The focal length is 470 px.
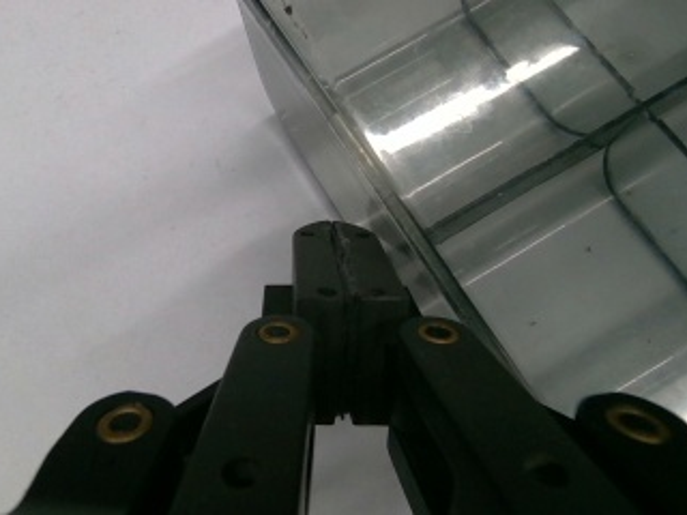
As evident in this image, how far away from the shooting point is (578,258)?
0.112 m

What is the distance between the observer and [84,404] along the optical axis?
11.4cm

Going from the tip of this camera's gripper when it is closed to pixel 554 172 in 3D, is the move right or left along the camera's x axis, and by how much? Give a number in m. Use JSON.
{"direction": "right", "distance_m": 0.053}

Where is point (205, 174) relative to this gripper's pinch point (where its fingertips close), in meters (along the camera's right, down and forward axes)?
(-0.039, -0.026, 0.018)

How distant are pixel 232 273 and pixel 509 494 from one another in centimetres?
9.0

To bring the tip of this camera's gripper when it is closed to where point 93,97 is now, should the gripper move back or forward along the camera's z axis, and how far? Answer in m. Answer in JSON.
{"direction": "forward", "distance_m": 0.023}

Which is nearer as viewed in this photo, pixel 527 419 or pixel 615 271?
pixel 527 419

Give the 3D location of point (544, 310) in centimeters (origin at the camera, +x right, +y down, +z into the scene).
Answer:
(4.5, 1.2, 10.9)

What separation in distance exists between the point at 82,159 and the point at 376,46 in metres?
0.092

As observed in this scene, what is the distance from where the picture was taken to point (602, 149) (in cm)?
12.1

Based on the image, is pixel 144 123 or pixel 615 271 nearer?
pixel 615 271

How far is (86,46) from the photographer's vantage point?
0.140 metres

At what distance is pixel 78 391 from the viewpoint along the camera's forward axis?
0.115 meters

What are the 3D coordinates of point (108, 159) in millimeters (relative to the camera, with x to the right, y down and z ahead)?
(-69, -29, 131)

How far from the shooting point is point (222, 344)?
0.119 m

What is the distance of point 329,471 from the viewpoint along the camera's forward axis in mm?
111

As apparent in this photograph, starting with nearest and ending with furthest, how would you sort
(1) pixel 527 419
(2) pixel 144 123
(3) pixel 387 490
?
1. (1) pixel 527 419
2. (3) pixel 387 490
3. (2) pixel 144 123

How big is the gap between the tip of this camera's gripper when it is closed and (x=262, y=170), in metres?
0.039

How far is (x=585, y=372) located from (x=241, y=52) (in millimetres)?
125

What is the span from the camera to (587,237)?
114mm

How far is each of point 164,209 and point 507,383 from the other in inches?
3.96

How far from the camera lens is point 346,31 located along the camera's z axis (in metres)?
0.134

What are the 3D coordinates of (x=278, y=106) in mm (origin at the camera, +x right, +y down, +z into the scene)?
(-18, -42, 128)

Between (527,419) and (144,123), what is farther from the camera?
(144,123)

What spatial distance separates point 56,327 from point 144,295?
2.6cm

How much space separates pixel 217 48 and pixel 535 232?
0.105 meters

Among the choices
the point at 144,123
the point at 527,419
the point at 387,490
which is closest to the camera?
the point at 527,419
